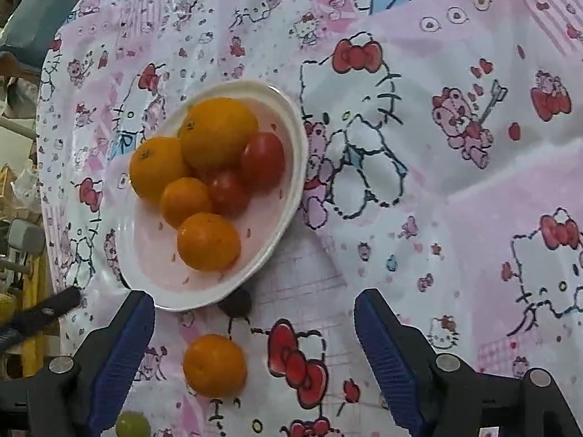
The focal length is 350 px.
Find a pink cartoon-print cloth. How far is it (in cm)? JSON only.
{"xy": [486, 22], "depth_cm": 16.1}
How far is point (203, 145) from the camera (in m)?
0.247
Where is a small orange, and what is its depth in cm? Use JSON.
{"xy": [185, 196], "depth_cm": 25.1}
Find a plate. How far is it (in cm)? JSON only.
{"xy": [151, 264], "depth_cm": 28.4}
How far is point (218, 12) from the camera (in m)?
0.342
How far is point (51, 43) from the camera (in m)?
0.493
